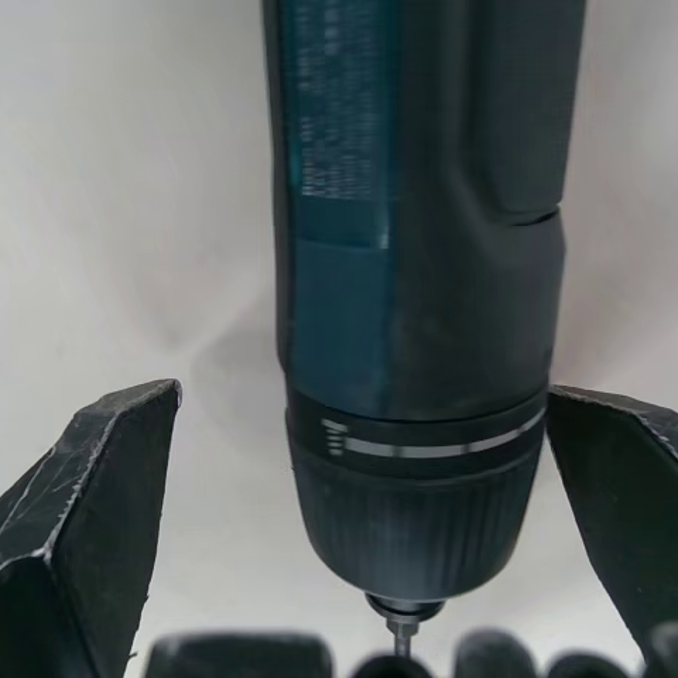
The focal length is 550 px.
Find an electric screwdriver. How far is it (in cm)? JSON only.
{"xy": [424, 112], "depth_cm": 6.0}
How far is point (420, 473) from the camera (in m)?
0.079
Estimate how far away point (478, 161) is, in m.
0.062
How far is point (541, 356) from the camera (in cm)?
7.9
